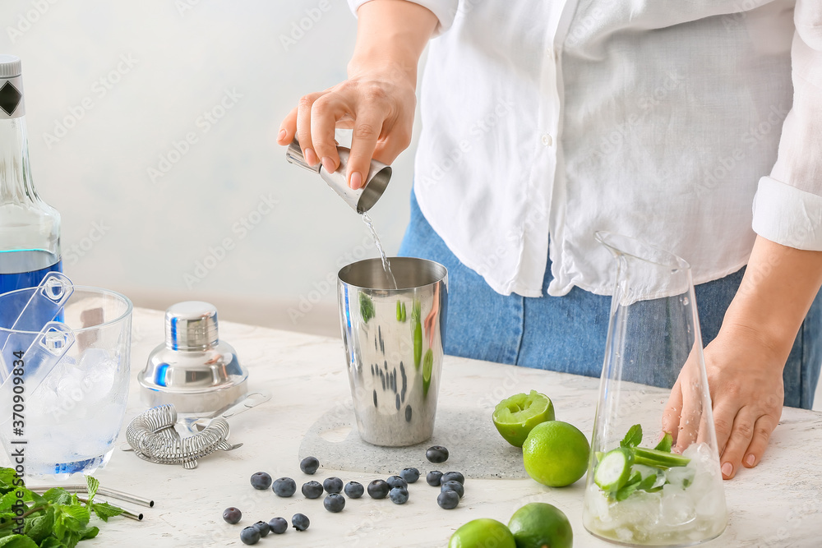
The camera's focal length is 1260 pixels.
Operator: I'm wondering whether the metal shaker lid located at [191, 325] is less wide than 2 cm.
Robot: No
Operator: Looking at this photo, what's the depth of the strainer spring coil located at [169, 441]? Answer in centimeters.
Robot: About 102 cm
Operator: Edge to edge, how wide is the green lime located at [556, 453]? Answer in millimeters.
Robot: About 51 mm
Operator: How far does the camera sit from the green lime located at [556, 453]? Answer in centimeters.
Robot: About 96 cm
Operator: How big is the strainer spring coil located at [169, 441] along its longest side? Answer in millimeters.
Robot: About 92 mm
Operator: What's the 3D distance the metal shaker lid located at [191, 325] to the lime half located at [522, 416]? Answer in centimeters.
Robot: About 29 cm
